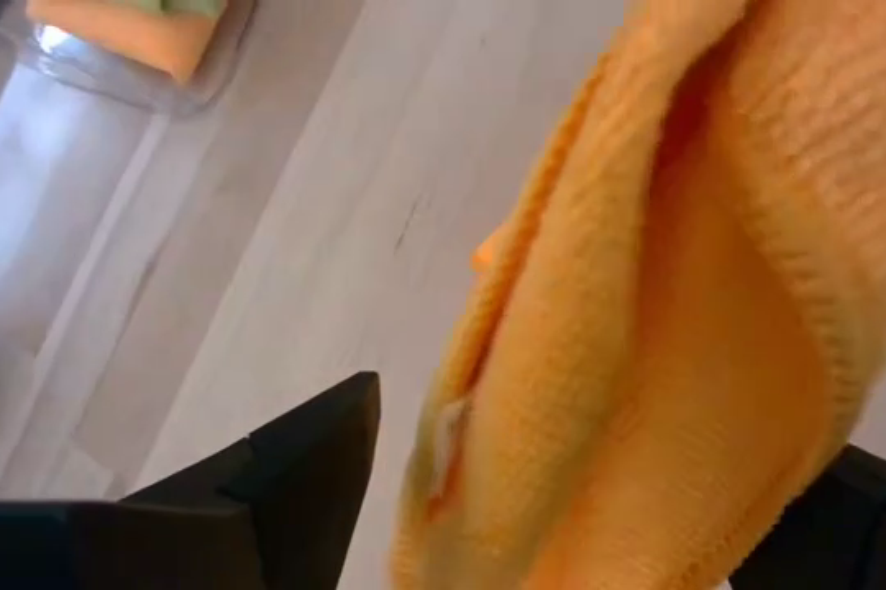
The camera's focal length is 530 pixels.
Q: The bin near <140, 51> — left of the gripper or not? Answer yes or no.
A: Yes
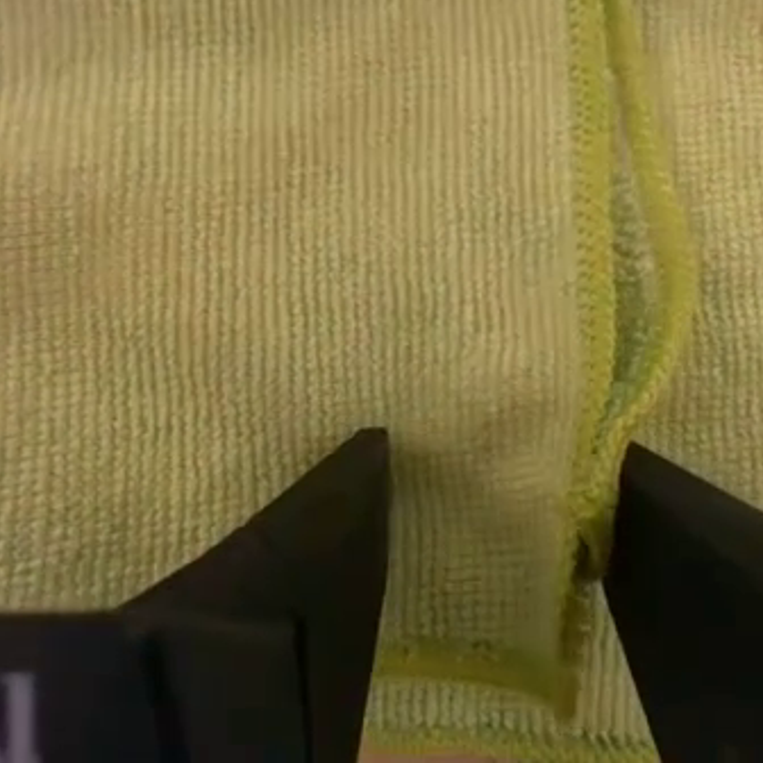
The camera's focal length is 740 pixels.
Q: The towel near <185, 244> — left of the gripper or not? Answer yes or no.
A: Yes
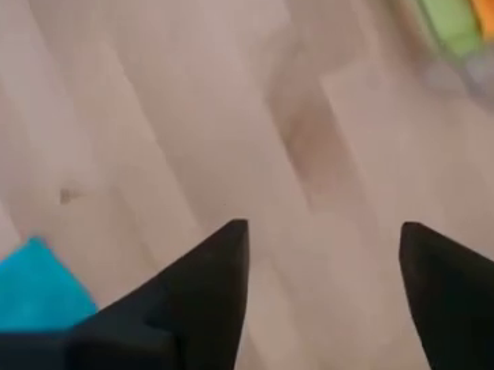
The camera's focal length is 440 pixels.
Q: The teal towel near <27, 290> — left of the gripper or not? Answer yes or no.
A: Yes
